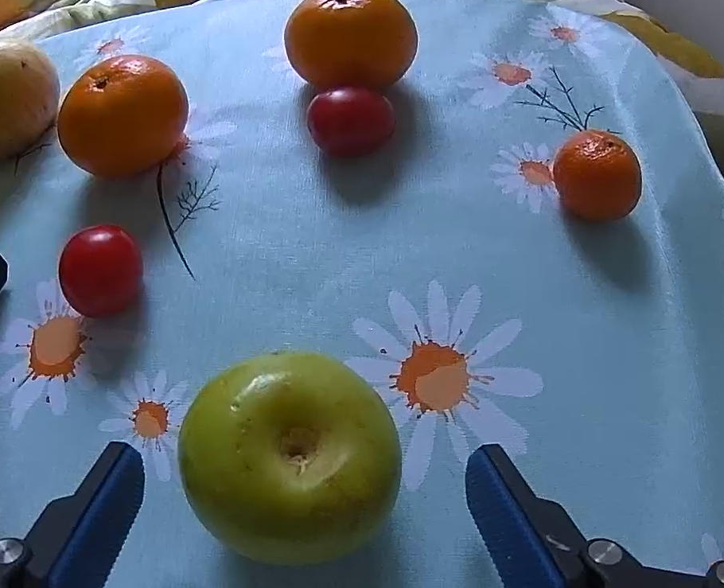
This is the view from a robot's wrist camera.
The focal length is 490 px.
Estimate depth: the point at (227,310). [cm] 16.0 cm
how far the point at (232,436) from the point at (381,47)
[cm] 16.5 cm
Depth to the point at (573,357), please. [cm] 15.0 cm
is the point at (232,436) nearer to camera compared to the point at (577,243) yes
